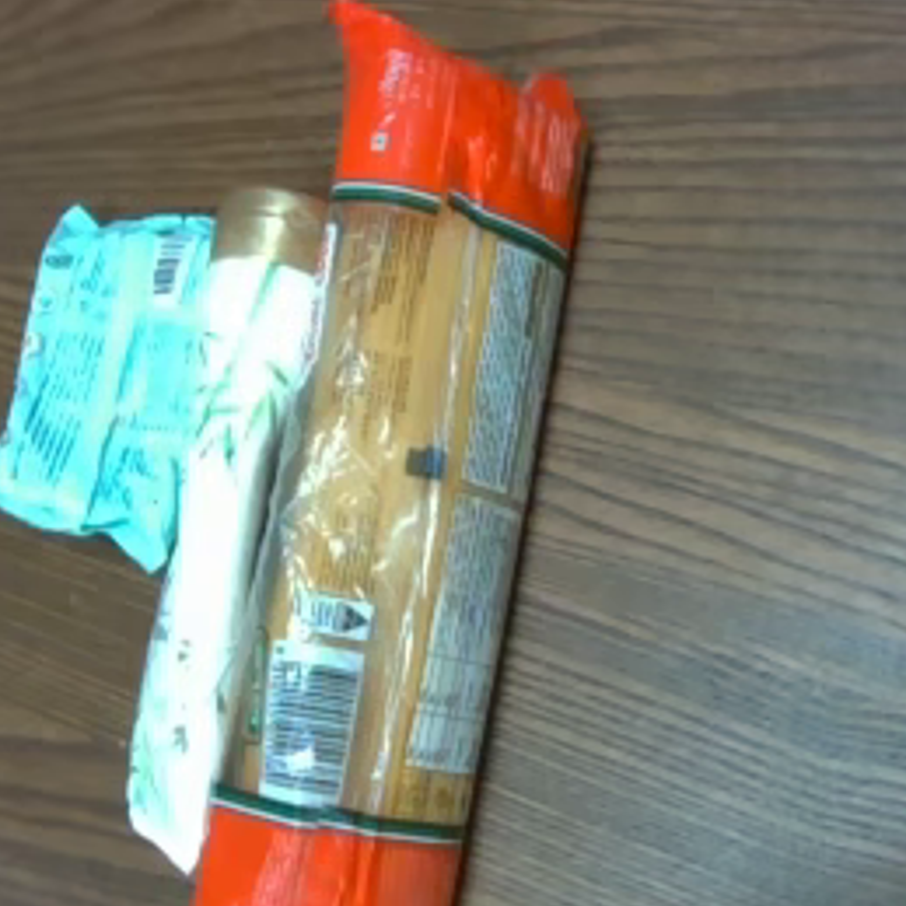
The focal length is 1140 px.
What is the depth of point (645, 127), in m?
0.369
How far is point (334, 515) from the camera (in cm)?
32.7
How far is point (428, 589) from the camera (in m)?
0.329
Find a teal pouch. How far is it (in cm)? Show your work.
Position in the image: (82, 470)
Opposite edges: (62, 534), (167, 219)
Apparent size = sqrt((167 - 62)^2 + (534 - 219)^2) = 332 px
Physical size: about 12.2 cm
Depth = focal length * physical size / apparent size = 1140 * 12.2 / 332 = 41.9 cm
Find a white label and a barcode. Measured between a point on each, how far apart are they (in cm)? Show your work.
White label: pixel (484, 526), depth: about 34.2 cm
Barcode: pixel (316, 680), depth: about 31.9 cm
Difference across the image: about 6.5 cm
Depth difference = 34.2 - 31.9 = 2.3 cm
Straight-line distance = sqrt(difference across the image^2 + depth difference^2) = sqrt(6.5^2 + 2.3^2) = 6.9 cm
